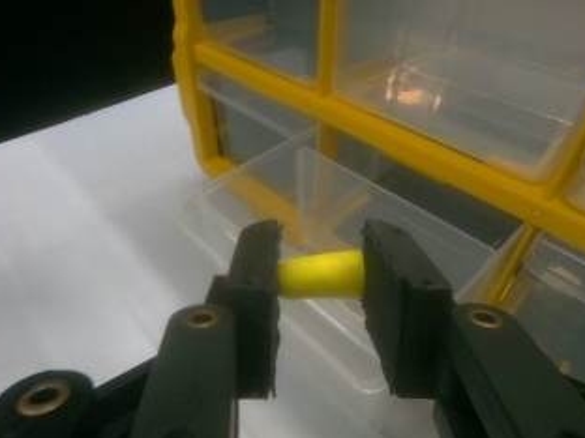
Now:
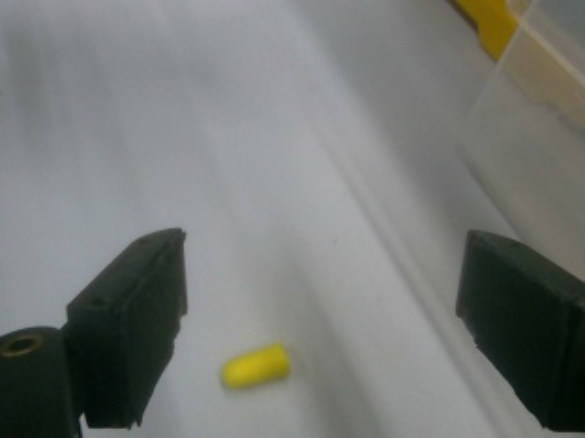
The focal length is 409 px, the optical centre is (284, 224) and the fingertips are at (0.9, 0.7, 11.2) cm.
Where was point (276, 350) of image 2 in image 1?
out of view
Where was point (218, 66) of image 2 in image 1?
[52, 285]
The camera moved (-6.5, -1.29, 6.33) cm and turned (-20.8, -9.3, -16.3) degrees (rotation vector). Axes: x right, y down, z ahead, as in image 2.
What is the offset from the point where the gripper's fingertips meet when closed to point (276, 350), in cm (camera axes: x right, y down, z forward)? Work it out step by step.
Same point in image 1: out of view, so can't triangulate
Depth ≈ 14.9 cm
Right of the camera = (x − centre x) × depth / focal length = (276 − 284) × 14.9 / 409 = -0.3 cm
Down from the camera = (y − centre y) × depth / focal length = (350 − 224) × 14.9 / 409 = 4.6 cm
From the fingertips = (right, down, depth) − fingertips = (-0.3, 4.6, 14.9) − (0.9, 0.7, 11.2) = (-1.2, 3.9, 3.7) cm
Would the fingertips close on that exact spot? no
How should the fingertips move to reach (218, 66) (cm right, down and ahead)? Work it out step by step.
Same point in image 1: (52, 285)
Lens distortion: small
Without the rotation = (52, 285) rotated by (20.8, 9.3, 16.3) degrees = (139, 81)
Disparity in x = 139 − 218 = -79 px
Pixels from centre = 139 − 284 = -145 px
Depth = (focal length × move right − pixels from centre × move ahead) / disparity = (409 × (-6.5) − (-145) × 6.33) / (-79) = (-2658.5 − (-917.85)) / (-79) = -1740.65 / (-79) = 22.0 cm
Right of the camera = (x − centre x) × depth / focal length = (218 − 284) × 22.0 / 409 = -3.6 cm
Down from the camera = (y − centre y) × depth / focal length = (66 − 224) × 22.0 / 409 = -8.5 cm
From the fingertips = (right, down, depth) − fingertips = (-3.6, -8.5, 22.0) − (0.9, 0.7, 11.2) = (-4.5, -9.2, 10.8) cm
Would the fingertips close on that exact spot? no
